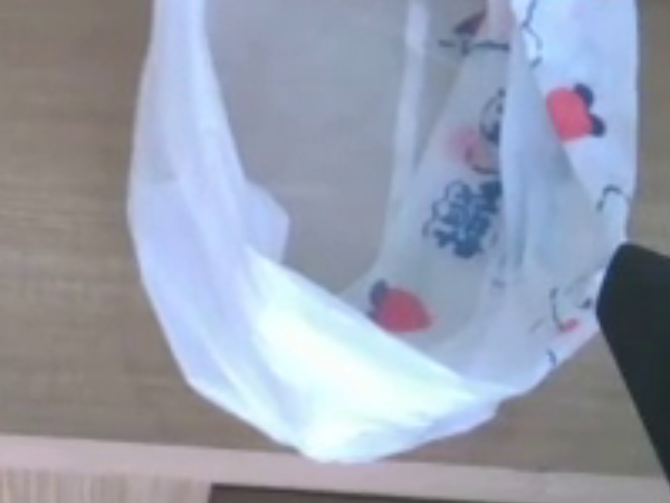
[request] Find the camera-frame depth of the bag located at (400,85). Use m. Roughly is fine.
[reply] 0.55 metres
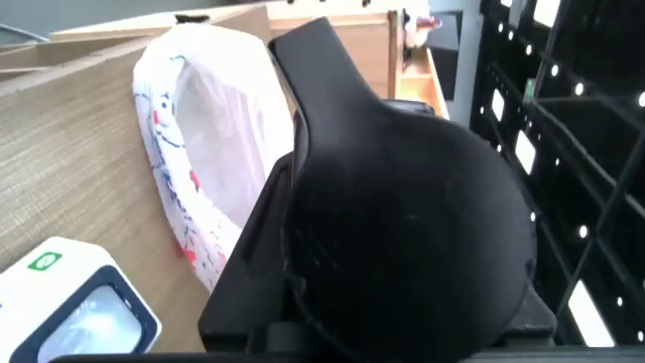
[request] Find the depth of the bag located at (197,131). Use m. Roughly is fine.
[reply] 0.47 metres
